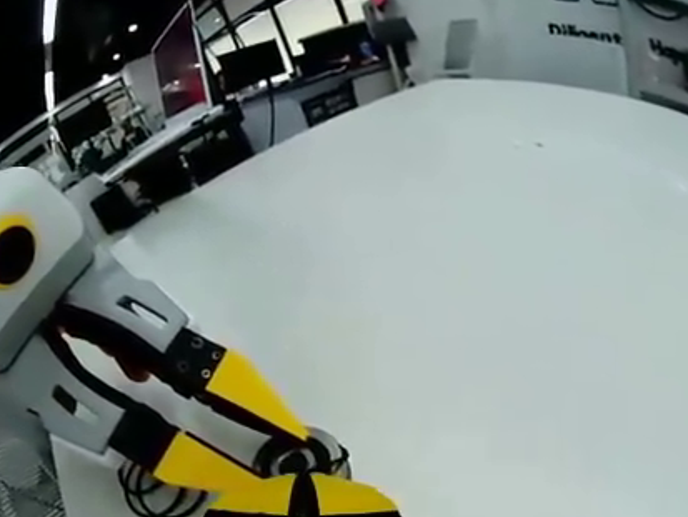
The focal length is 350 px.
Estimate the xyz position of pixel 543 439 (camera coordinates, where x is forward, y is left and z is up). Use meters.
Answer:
(0.123, -0.092, -0.076)

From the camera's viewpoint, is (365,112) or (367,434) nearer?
(367,434)

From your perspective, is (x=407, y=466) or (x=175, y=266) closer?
(x=407, y=466)

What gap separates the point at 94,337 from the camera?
13.4 centimetres

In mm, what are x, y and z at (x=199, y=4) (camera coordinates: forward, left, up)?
(3082, 1538, 3042)

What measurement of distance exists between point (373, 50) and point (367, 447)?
7.884 feet

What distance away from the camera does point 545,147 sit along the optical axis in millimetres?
359

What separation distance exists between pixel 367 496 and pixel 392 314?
0.14 meters

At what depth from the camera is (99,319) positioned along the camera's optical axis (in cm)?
12.5

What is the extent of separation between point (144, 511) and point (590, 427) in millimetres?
228

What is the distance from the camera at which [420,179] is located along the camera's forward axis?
1.160 ft

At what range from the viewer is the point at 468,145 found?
0.40 meters

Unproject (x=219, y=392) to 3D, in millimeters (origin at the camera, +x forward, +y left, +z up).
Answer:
(125, 49, -52)

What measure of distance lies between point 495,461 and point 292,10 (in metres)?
3.79

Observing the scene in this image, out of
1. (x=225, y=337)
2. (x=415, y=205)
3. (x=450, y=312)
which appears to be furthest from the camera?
(x=415, y=205)

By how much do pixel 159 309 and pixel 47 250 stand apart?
5.6 centimetres

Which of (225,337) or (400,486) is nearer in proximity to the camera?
(400,486)

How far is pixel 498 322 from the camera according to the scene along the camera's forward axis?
0.603ft

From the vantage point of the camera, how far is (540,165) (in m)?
0.32

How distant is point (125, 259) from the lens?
40.8 centimetres

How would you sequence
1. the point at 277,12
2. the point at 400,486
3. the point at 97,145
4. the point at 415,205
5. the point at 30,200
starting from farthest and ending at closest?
the point at 277,12
the point at 97,145
the point at 415,205
the point at 400,486
the point at 30,200

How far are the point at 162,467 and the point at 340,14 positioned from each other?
133.03 inches

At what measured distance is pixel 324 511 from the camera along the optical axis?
7.3 cm
